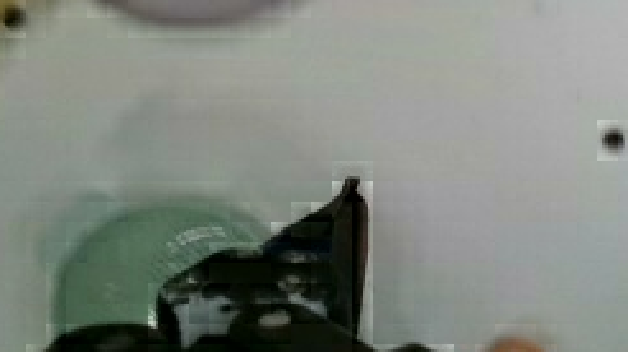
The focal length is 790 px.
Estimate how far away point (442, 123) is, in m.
0.66
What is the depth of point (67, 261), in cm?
65.7
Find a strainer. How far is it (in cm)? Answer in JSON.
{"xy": [121, 264], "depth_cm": 64.8}
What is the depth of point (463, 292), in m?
0.65
